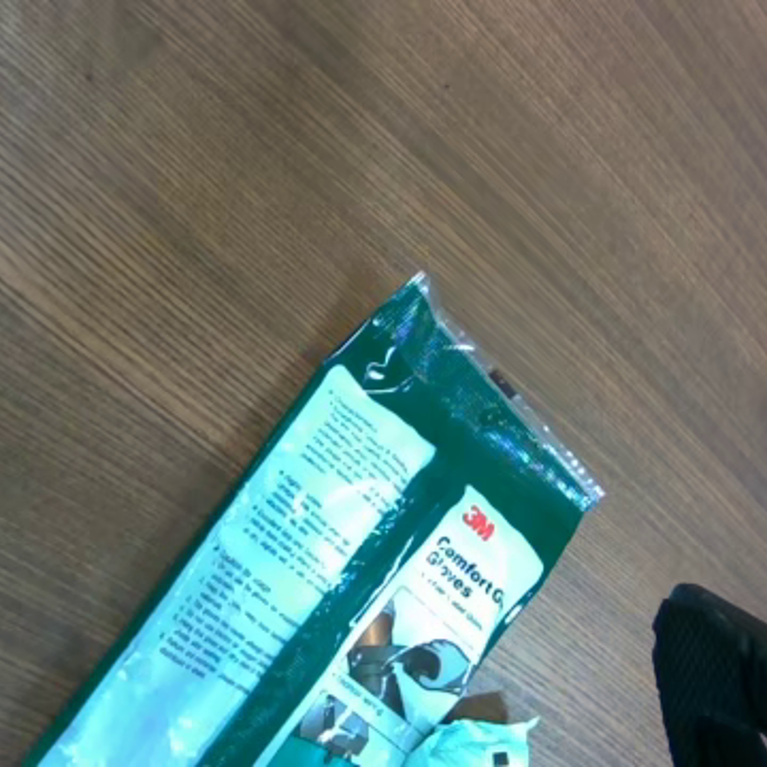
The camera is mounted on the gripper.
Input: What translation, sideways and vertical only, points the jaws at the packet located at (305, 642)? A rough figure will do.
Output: 0 inches right / 5 inches down
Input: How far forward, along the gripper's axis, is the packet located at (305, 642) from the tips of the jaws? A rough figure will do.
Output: around 4 inches
